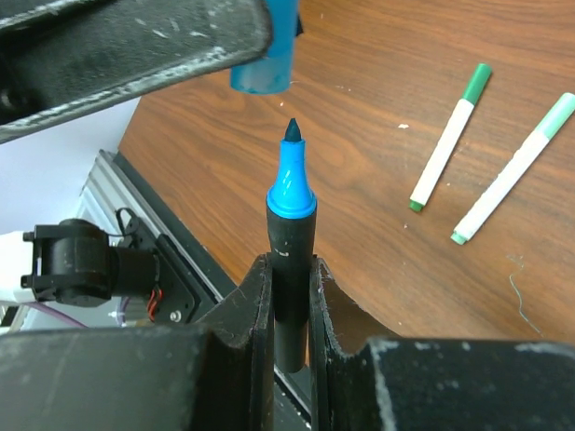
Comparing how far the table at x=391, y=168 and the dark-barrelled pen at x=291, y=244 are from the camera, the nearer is the dark-barrelled pen.
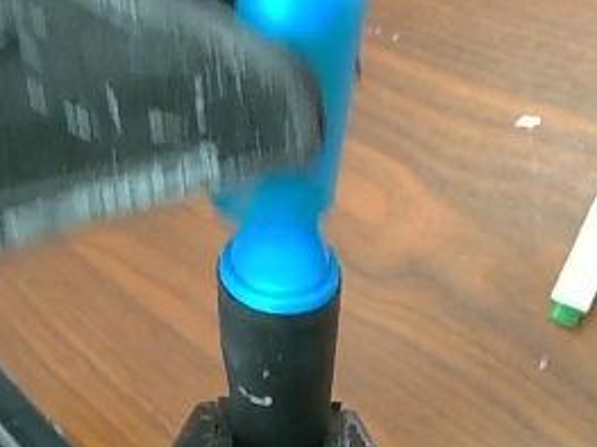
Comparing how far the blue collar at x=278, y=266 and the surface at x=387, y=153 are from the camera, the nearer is the blue collar at x=278, y=266.
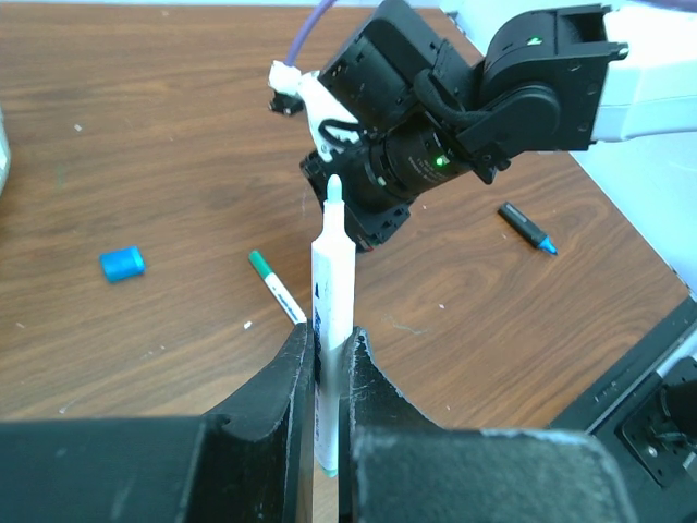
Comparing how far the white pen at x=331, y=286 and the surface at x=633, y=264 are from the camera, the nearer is the white pen at x=331, y=286.
